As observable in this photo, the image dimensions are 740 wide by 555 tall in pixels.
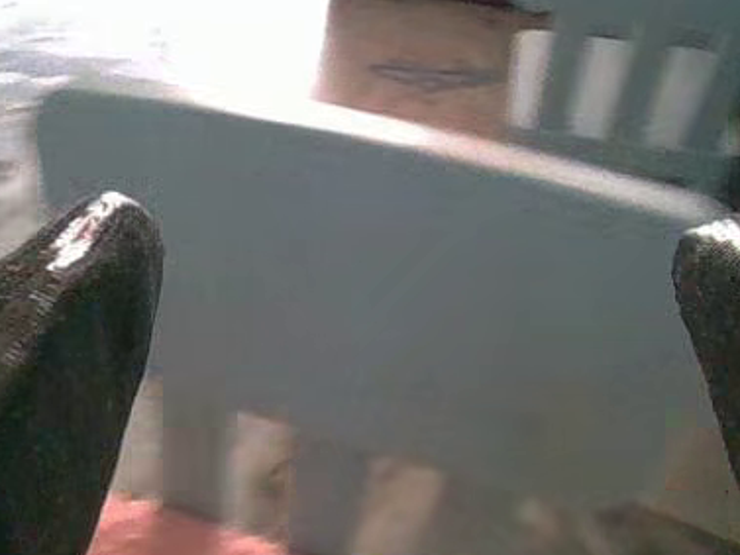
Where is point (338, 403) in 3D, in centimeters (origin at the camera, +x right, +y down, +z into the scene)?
(-1.8, 6.9, 46.1)

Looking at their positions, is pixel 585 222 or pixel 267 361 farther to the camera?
pixel 267 361

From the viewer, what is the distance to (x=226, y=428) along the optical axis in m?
0.521

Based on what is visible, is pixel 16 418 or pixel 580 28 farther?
pixel 580 28

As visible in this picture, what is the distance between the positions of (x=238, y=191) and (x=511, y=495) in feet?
0.749

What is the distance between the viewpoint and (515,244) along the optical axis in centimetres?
37.4

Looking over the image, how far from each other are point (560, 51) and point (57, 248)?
0.924 meters

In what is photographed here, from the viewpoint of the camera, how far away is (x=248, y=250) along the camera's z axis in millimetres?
421

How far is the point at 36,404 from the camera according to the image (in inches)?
2.67

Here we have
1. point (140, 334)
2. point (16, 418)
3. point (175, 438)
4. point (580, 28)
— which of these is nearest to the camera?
point (16, 418)

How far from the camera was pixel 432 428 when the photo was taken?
449mm

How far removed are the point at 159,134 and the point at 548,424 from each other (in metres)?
0.251

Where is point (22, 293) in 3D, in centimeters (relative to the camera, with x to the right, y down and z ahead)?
(-3.2, 0.1, 7.3)

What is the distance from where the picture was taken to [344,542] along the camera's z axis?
0.526 m

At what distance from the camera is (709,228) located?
97 mm

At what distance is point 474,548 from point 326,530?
0.310 feet

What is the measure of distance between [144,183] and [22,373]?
370 mm

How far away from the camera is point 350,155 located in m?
0.379

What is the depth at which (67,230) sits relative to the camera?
0.086 m

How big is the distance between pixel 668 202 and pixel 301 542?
32.6 centimetres

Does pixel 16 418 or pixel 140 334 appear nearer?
pixel 16 418

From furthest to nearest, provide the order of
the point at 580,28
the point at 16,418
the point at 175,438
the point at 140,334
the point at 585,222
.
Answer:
the point at 580,28, the point at 175,438, the point at 585,222, the point at 140,334, the point at 16,418

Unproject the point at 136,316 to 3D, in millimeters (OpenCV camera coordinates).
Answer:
(-27, 4, 93)
